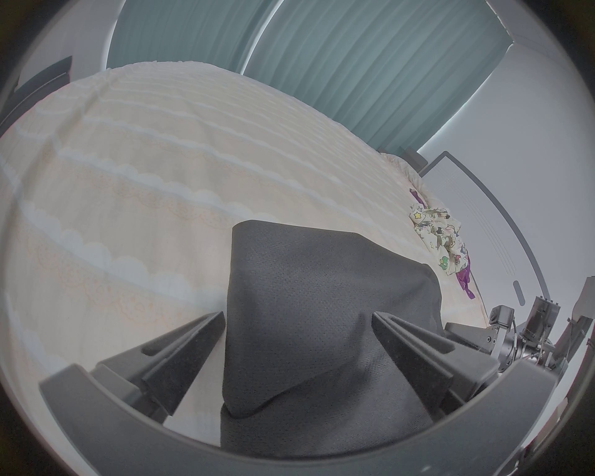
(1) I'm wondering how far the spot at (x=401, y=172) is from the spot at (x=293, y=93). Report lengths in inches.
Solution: 41.2 inches
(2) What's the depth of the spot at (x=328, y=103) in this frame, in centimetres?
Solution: 108.5 centimetres
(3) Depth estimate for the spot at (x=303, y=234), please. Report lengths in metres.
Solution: 0.118 metres
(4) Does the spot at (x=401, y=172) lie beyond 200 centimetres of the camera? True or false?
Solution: False
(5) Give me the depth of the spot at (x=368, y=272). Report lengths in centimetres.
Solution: 13.1 centimetres
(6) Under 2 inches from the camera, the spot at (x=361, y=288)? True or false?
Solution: False
